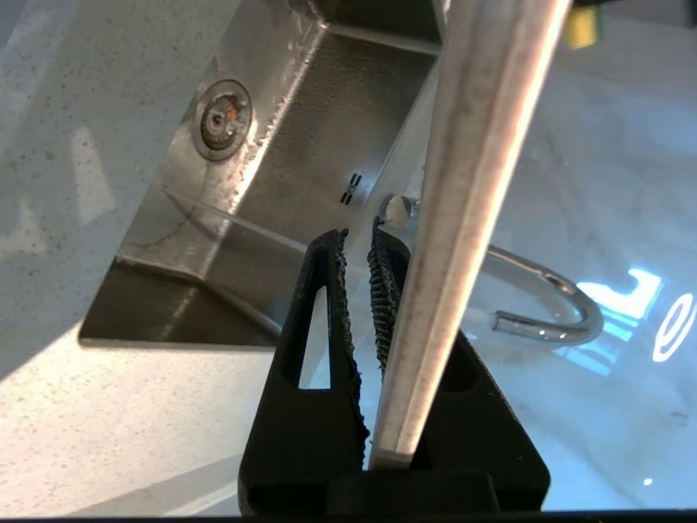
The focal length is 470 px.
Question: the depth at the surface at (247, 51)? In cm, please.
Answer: The depth is 64.0 cm.

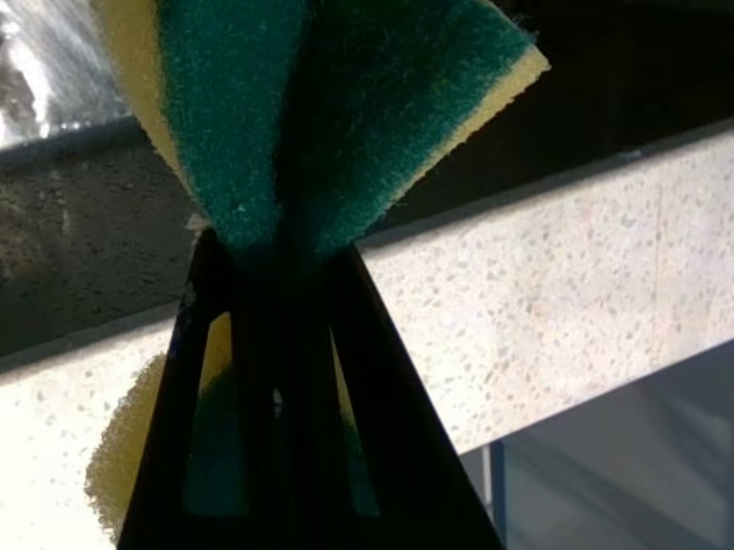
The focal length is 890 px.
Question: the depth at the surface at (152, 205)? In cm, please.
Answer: The depth is 38.0 cm.

